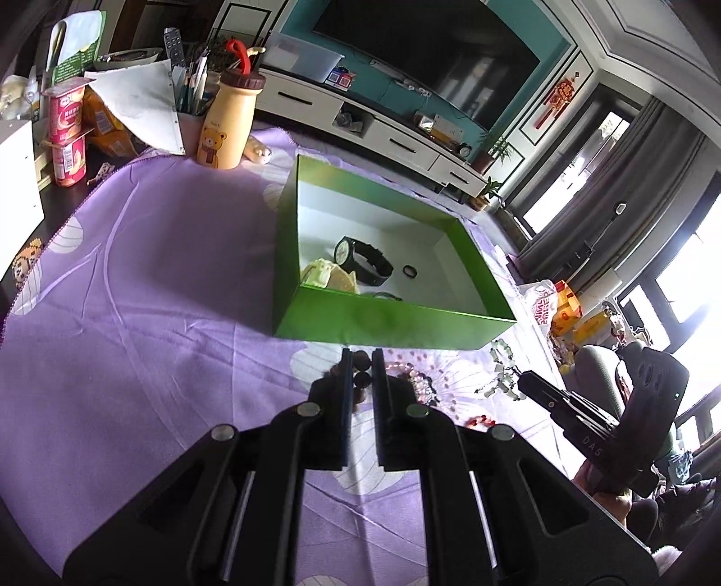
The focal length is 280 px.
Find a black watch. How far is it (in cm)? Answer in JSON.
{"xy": [346, 249], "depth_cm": 30.4}
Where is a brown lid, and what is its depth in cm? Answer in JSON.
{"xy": [231, 78], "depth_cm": 24.1}
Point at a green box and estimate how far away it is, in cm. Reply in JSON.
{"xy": [462, 286], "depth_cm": 39.8}
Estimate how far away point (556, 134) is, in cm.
201.9
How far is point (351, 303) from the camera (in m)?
0.20
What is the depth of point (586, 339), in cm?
123.6
